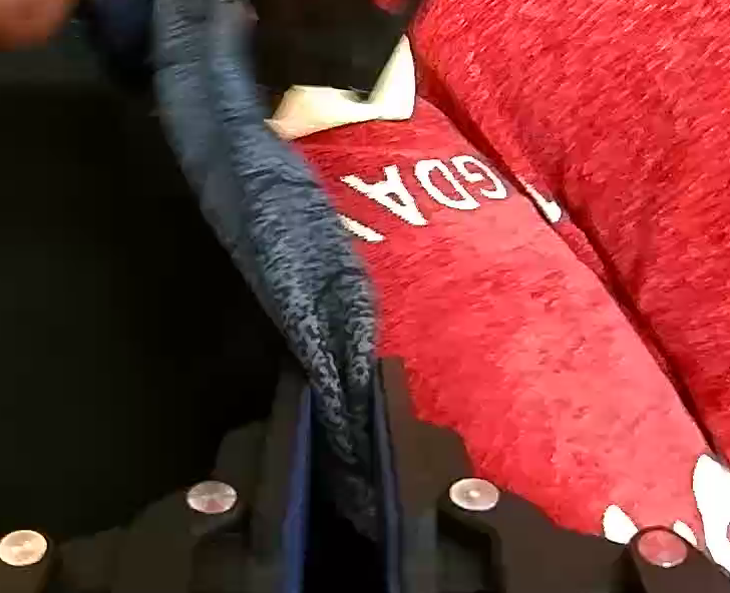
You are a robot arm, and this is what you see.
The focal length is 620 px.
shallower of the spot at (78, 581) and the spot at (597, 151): The spot at (78, 581).
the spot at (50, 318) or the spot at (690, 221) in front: The spot at (50, 318).
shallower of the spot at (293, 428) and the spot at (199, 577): The spot at (199, 577).
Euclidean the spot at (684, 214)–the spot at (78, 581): 30.5cm.
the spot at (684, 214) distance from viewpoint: 28.4cm.
